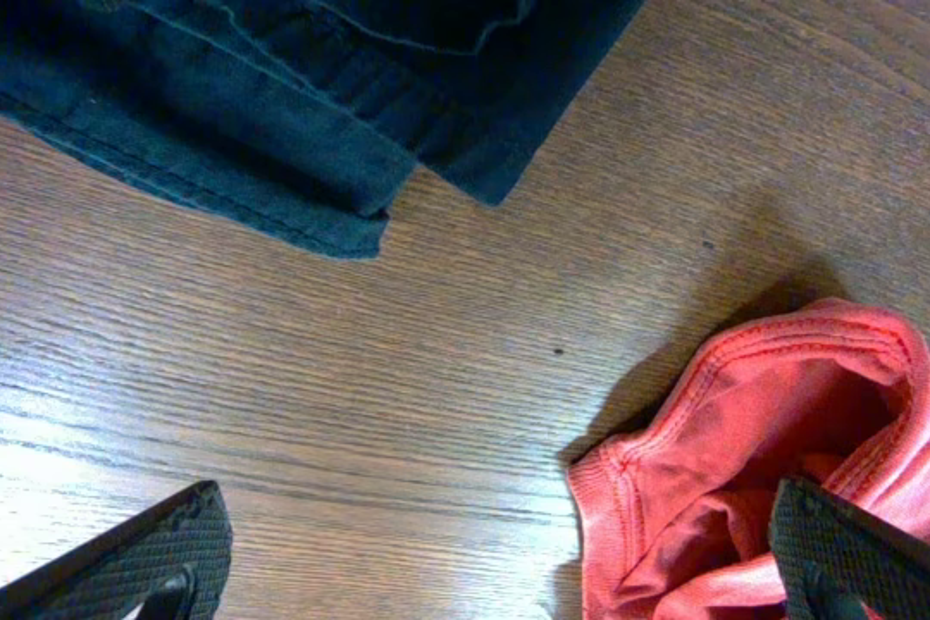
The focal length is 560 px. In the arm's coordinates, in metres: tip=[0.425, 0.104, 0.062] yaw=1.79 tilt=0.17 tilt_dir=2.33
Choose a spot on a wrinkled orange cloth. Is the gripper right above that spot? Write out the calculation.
Wrinkled orange cloth: pixel (815, 395)
Spot straight below the gripper: (466, 340)
Gap right in the picture ≈ 0.107 m
Gap up in the picture ≈ -0.020 m
Picture right, in the arm's axes = (cos(yaw), sin(yaw)) = (cos(1.79), sin(1.79)) = (-0.217, 0.976)
Picture up, in the arm's axes = (-sin(yaw), cos(yaw)) = (-0.976, -0.217)
Move = gap right * picture right + gap up * picture up = 0.107 * (-0.217, 0.976) + (-0.020) * (-0.976, -0.217) = (-0.004, 0.109) m
Target = tip + move = (0.425, 0.104) + (-0.004, 0.109) = (0.421, 0.213) m
Length of the move = sqrt((-0.004)^2 + 0.109^2) = 0.109 m
Lined up (within 0.02 m)? 0.109 >= 0.02, so no
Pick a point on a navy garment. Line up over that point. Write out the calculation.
Navy garment: pixel (264, 109)
Spot straight below the gripper: (466, 340)
Gap right in the picture ≈ -0.039 m
Gap up in the picture ≈ 0.063 m
Picture right, in the arm's axes = (cos(yaw), sin(yaw)) = (cos(1.79), sin(1.79)) = (-0.217, 0.976)
Picture up, in the arm's axes = (-sin(yaw), cos(yaw)) = (-0.976, -0.217)
Move = gap right * picture right + gap up * picture up = -0.039 * (-0.217, 0.976) + 0.063 * (-0.976, -0.217) = (-0.053, -0.052) m
Target = tip + move = (0.425, 0.104) + (-0.053, -0.052) = (0.372, 0.052) m
Length of the move = sqrt((-0.053)^2 + (-0.052)^2) = 0.074 m
Already lined up (within 0.02 m)? 0.074 >= 0.02, so no
